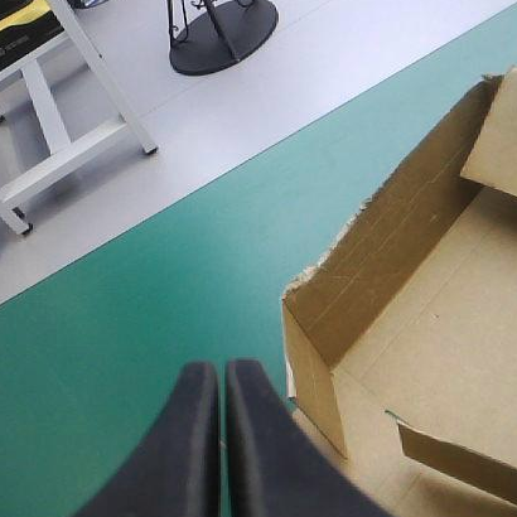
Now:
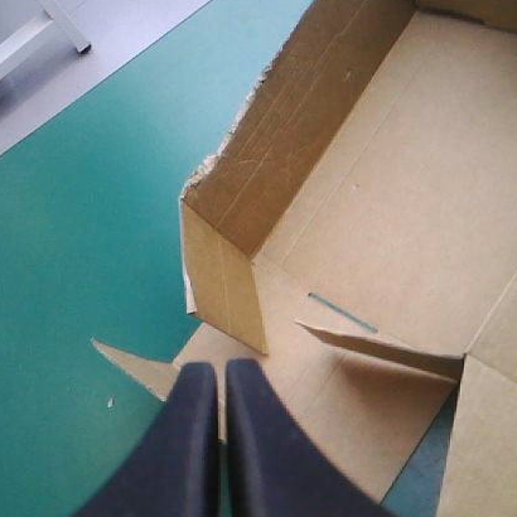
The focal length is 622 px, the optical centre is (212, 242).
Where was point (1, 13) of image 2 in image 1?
[79, 112]
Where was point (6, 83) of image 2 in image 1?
[75, 176]
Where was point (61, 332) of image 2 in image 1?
[138, 424]
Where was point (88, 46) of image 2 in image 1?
[155, 148]
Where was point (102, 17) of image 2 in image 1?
[171, 123]
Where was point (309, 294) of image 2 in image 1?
[386, 411]
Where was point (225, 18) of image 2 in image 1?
[308, 149]
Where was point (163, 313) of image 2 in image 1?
hidden
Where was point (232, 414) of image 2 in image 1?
on the gripper
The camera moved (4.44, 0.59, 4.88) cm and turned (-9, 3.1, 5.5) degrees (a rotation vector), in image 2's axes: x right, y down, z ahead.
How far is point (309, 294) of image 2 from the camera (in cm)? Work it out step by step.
In image 1: (386, 411)
Lens distortion: small
With the camera's turn undone = (386, 411) rotated by (9, -3.1, -5.5) degrees = (356, 293)
Disparity in x = 356 − 309 = 47 px
Pixels from centre = 356 − 212 = 144 px
Depth = (focal length × move right − pixels from centre × move ahead) ÷ disparity = (622 × 4.44 − 144 × 4.88) ÷ 47 = (2761.68 − 702.72) ÷ 47 = 2058.96 ÷ 47 = 43.8 cm
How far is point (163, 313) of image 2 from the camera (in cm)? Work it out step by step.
In image 1: hidden, so can't triangulate
Estimated depth ≈ 50.6 cm
